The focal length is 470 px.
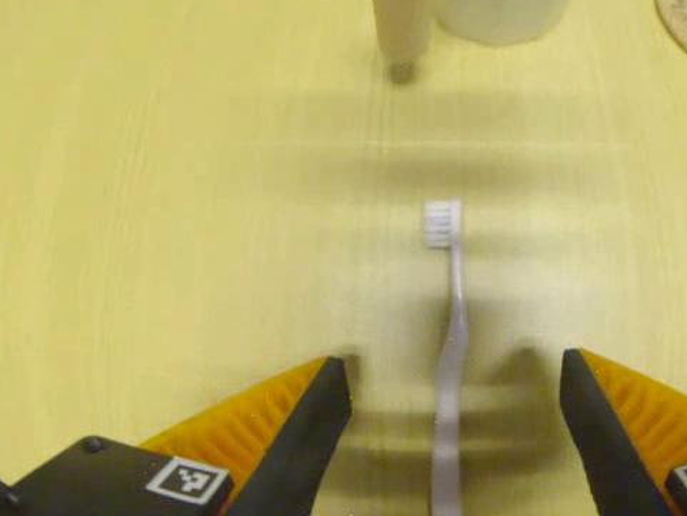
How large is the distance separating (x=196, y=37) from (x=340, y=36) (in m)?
0.090

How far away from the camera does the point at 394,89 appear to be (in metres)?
0.204

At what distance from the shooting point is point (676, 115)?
0.175 metres

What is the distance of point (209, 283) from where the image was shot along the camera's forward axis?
0.677ft

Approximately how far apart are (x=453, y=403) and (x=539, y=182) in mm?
115

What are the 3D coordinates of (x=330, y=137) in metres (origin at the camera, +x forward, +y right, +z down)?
(0.206, -0.007, -0.063)

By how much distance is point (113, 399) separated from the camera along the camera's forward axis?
0.683ft

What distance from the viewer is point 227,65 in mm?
224

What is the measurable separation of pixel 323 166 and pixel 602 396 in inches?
6.13

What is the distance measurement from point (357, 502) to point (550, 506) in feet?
0.275

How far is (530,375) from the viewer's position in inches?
6.89

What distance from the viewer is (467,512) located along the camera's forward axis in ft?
0.559

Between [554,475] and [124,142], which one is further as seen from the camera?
[124,142]

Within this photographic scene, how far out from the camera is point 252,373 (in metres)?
0.197

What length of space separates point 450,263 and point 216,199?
11.3 cm

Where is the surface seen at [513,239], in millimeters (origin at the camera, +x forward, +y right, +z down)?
(185, 72, -8)

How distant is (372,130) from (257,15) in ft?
0.372

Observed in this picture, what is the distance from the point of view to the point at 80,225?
0.740 feet

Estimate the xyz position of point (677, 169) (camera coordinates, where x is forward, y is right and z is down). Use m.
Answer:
(0.172, 0.159, -0.042)
